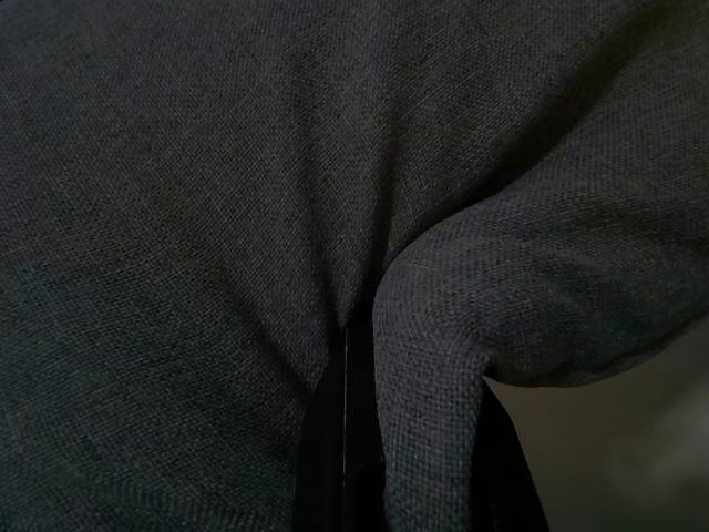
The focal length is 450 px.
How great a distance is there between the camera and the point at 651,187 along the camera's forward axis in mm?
88

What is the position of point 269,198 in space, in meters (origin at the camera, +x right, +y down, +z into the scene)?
(-0.017, -0.012, 0.090)

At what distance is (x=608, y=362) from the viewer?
9.5 cm

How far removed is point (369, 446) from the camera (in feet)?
0.21

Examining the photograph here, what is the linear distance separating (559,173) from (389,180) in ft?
0.11

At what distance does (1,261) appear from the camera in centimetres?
8.0

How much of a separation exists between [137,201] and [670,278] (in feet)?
0.35

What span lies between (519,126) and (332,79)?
0.04m

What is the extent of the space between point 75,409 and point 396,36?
9.0 centimetres

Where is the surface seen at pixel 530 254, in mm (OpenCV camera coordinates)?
(30, -1, 77)

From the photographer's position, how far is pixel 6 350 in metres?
0.08

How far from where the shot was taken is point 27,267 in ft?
0.26

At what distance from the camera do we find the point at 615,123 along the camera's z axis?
0.09 metres

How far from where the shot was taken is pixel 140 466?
0.07 m

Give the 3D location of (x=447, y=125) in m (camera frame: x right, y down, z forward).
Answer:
(0.019, -0.027, 0.091)

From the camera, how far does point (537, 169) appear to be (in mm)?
91

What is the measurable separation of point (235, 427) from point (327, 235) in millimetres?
40

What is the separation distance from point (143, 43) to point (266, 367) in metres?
0.07
